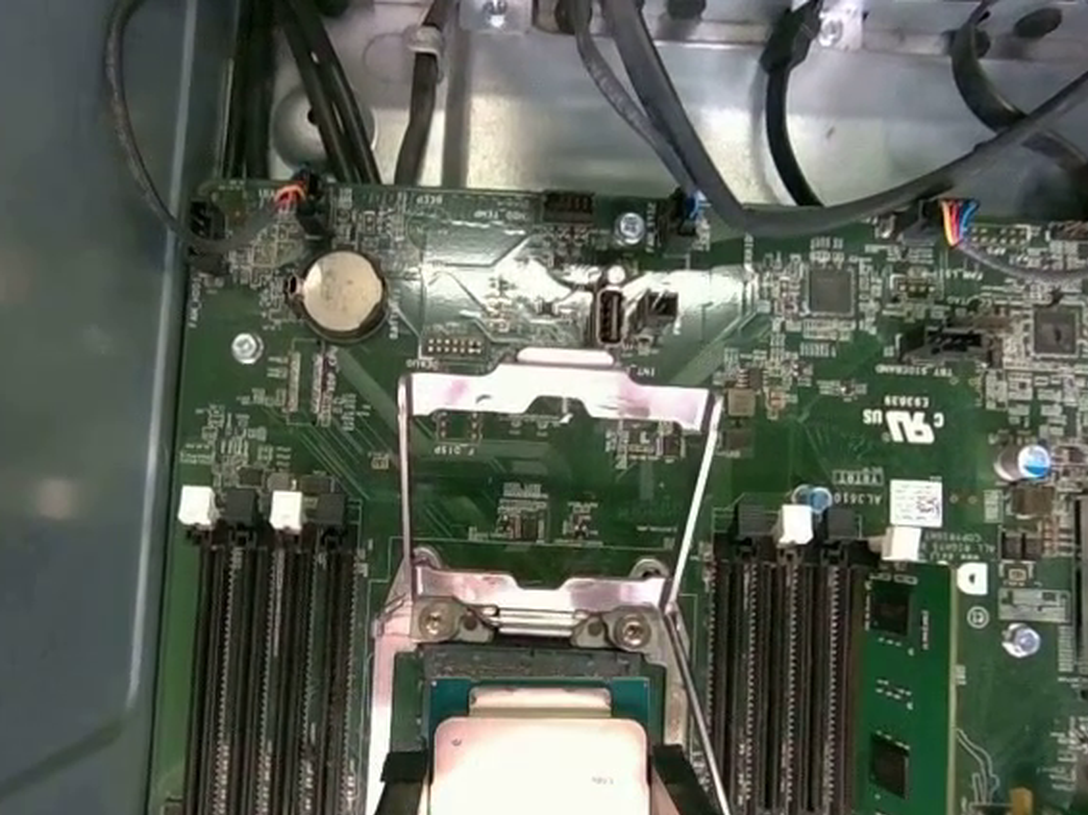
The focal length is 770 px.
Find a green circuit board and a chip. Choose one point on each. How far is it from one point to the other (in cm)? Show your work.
Green circuit board: pixel (879, 366), depth ≈ 19.1 cm
Chip: pixel (889, 758), depth ≈ 16.6 cm
Gap across the image ≈ 9.0 cm
Depth gap = 19.1 - 16.6 = 2.5 cm
Distance = √(gap across the image² + depth gap²) = √(9.0² + 2.5²) = 9.3 cm
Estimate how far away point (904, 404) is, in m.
0.191
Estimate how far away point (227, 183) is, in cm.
19.4
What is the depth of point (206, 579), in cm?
18.2
